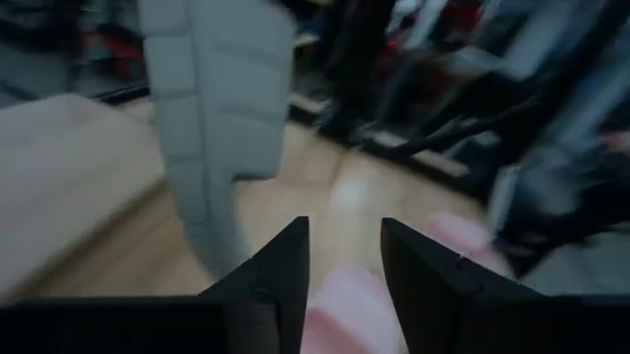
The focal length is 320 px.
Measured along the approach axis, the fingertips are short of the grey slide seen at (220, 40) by 4 centimeters.
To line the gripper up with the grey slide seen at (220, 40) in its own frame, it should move 5 centimeters to the left and 6 centimeters up.
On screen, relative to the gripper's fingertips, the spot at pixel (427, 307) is lower.
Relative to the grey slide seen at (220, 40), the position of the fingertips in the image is lower.
